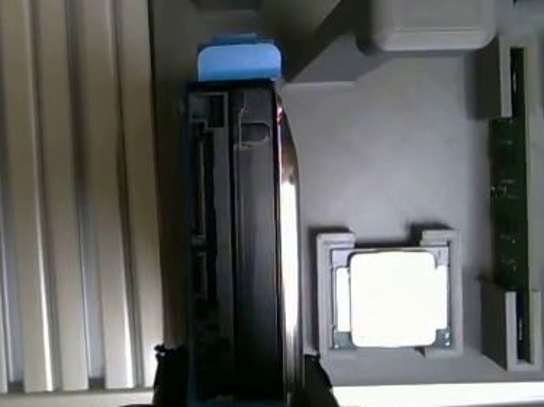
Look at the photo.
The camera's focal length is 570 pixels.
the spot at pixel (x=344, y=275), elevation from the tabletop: 0.016 m
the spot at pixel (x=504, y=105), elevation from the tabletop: 0.023 m
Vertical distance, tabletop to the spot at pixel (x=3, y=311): 0.000 m
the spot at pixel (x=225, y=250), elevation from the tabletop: 0.153 m
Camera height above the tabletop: 0.271 m
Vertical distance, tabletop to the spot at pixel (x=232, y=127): 0.153 m
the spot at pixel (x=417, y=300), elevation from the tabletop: 0.018 m
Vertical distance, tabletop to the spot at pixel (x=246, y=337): 0.161 m
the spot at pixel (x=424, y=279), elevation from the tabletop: 0.018 m
